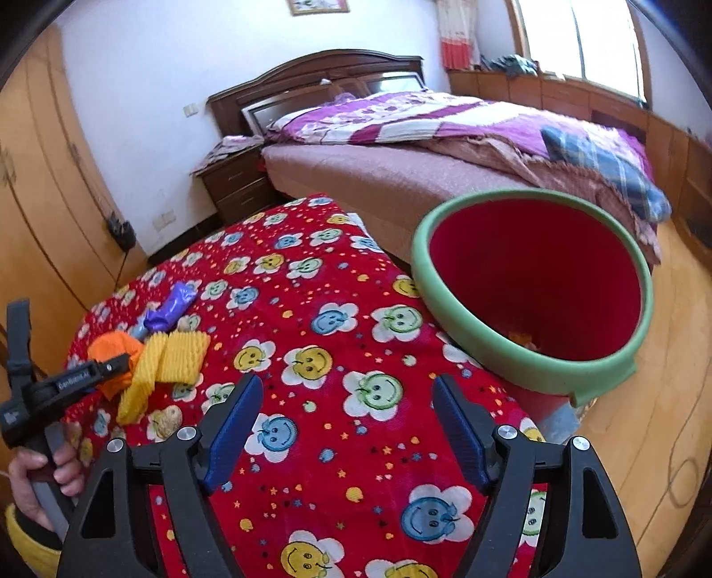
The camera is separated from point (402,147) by thirty-five inches.
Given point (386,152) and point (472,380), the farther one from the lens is point (386,152).
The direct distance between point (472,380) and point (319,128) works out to sixty-one inches.
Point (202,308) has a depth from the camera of eleven inches.
